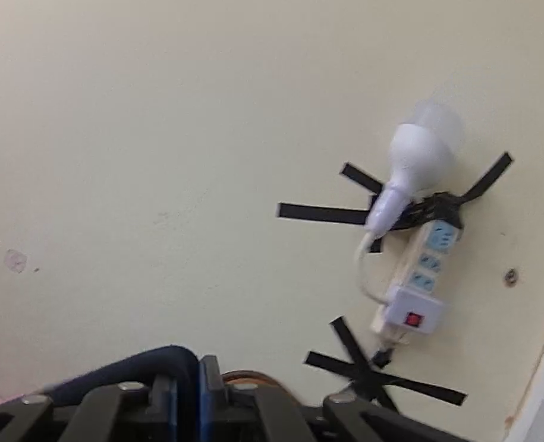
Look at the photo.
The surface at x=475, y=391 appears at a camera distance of 0.401 m.
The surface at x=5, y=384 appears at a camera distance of 0.414 m.
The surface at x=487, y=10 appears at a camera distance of 0.403 m.
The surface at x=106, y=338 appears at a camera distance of 0.408 m.
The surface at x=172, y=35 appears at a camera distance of 0.410 m.
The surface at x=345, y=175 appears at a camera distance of 0.404 m.
